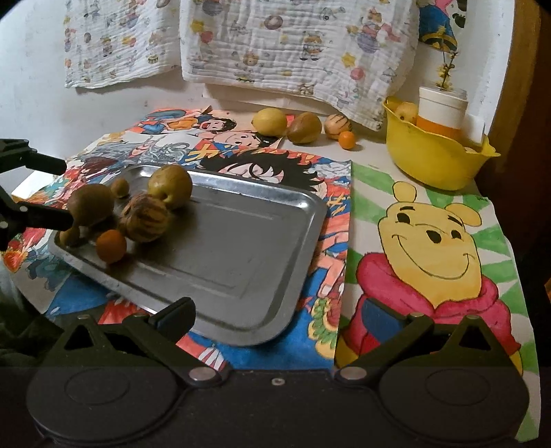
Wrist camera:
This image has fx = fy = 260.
Is point x=430, y=163 nearer the camera than point x=462, y=284, or is it the reverse? Answer: Point x=462, y=284.
I'd like to know the distance between point x=290, y=281 and point x=276, y=85. In meters, please. Answer: 0.414 m.
What depth does the camera see point x=320, y=341 at? In meters, please. Answer: 0.161 m.
Guess how far point x=94, y=160 is from the lens. In meters, please. Answer: 0.362 m.
How far is point x=320, y=341 located from point x=430, y=163? In meters, please. Answer: 0.307 m.
Compute the depth of point x=72, y=264 in camera coordinates. In meters, please. Answer: 0.196 m.
